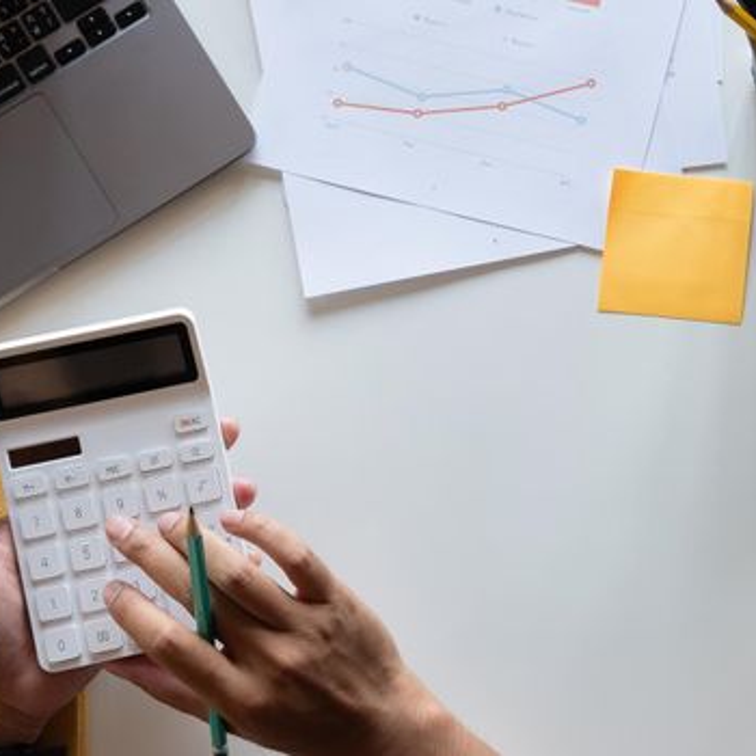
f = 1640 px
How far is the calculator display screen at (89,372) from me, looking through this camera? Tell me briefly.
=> Depth: 77.9 cm.
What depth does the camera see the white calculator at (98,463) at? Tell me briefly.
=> About 78.2 cm.
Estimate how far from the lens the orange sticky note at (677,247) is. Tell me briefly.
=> 87.2 cm from the camera.
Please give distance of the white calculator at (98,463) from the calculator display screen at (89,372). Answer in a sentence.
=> The distance is about 4.4 cm.
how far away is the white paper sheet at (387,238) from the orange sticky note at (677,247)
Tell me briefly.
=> 15.4 cm
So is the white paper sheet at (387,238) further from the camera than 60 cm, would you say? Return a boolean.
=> true
